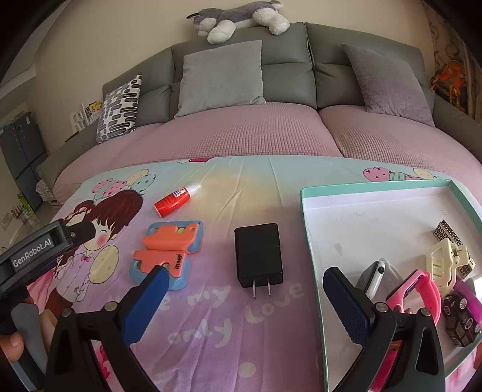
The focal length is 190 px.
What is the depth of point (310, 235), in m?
0.185
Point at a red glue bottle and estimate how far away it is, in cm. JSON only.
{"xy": [176, 200], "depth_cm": 24.6}
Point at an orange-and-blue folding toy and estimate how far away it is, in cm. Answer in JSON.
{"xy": [167, 256], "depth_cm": 17.5}
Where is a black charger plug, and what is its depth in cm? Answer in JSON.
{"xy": [258, 255], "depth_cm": 15.4}
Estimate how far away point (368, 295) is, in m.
0.099
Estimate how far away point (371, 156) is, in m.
0.331
